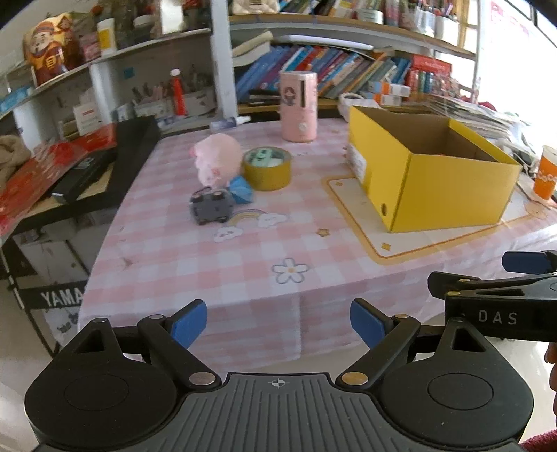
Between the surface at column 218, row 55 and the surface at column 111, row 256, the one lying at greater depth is the surface at column 218, row 55.
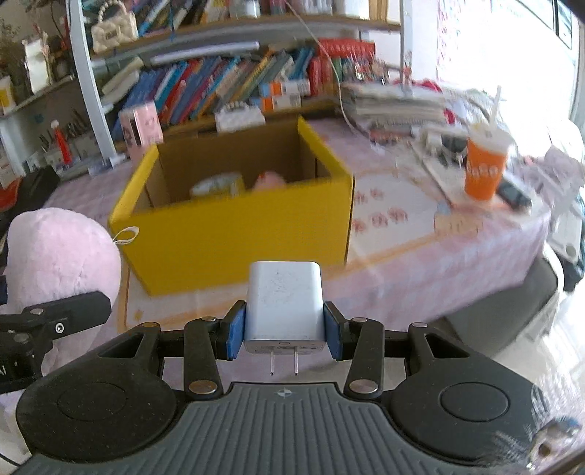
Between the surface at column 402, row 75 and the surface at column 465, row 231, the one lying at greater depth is the surface at column 402, row 75.
